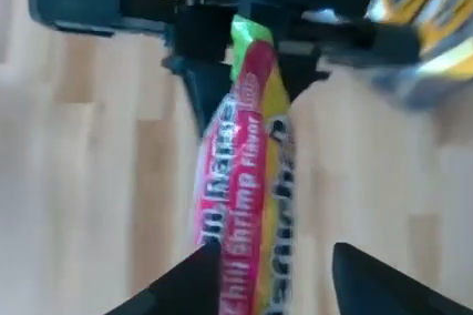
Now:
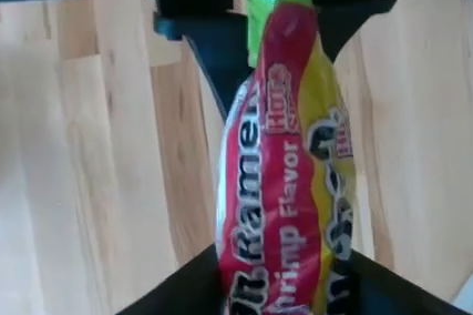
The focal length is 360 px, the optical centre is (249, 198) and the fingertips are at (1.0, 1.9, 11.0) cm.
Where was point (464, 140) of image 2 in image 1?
[396, 216]
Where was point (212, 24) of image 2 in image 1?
[210, 67]
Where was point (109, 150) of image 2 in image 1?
[81, 188]
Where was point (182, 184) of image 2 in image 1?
[145, 229]
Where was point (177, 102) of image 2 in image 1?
[154, 155]
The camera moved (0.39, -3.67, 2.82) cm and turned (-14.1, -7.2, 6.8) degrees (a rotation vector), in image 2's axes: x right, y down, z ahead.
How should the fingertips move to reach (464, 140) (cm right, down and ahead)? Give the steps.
Same point in image 1: (396, 216)
Lens distortion: small
Without the rotation = (396, 216) rotated by (14.1, 7.2, -6.8) degrees = (452, 103)
Parallax in y = 103 - 140 = -37 px
Pixels from centre = 103 - 198 = -95 px
Depth = (focal length · move down - pixels from centre · move ahead) / parallax = (360 · (-3.67) - (-95) · 2.82) / (-37) = (-1321.2 - (-267.9)) / (-37) = -1053.3 / (-37) = 28.5 cm
Right of the camera ≈ 17.3 cm
Down from the camera ≈ -4.6 cm
From the fingertips = (right, down, depth) - fingertips = (17.3, -4.6, 28.5) - (1.0, 1.9, 11.0) = (16.3, -6.5, 17.5) cm
If I closed now, would that point be between the fingertips? no
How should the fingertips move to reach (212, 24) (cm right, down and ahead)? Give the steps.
Same point in image 1: (210, 67)
Lens distortion: small
Without the rotation = (210, 67) rotated by (14.1, 7.2, -6.8) degrees = (231, -40)
Parallax in y = -40 - 24 = -64 px
Pixels from centre = -40 - 198 = -238 px
Depth = (focal length · move down - pixels from centre · move ahead) / parallax = (360 · (-3.67) - (-238) · 2.82) / (-64) = (-1321.2 - (-671.16)) / (-64) = -650.04 / (-64) = 10.2 cm
Right of the camera = (x - centre x) · depth / focal length = (212 - 249) · 10.2 / 360 = -1.0 cm
Down from the camera = (y - centre y) · depth / focal length = (24 - 198) · 10.2 / 360 = -4.9 cm
From the fingertips = (right, down, depth) - fingertips = (-1.0, -4.9, 10.2) - (1.0, 1.9, 11.0) = (-2.0, -6.8, -0.8) cm
If I closed now, would that point be between the fingertips? no
